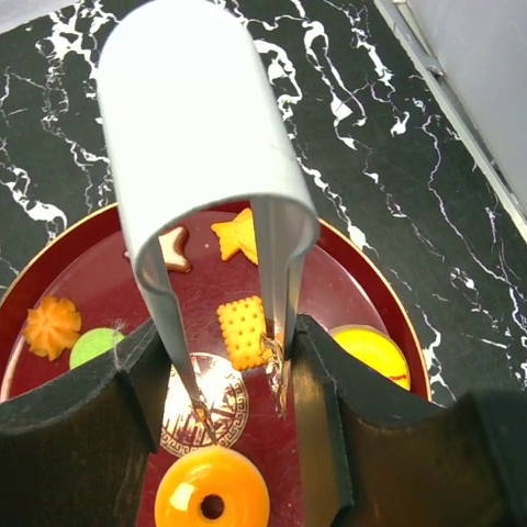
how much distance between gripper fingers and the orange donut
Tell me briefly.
The orange donut lies roughly 17.8 cm from the fingertips.
